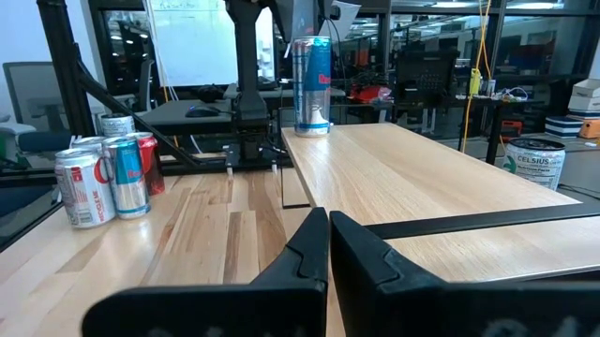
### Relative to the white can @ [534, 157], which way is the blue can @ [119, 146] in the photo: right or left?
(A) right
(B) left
B

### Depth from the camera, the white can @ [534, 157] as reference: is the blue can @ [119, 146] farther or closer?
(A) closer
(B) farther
B

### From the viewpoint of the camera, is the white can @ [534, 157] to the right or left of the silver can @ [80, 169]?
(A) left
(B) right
B

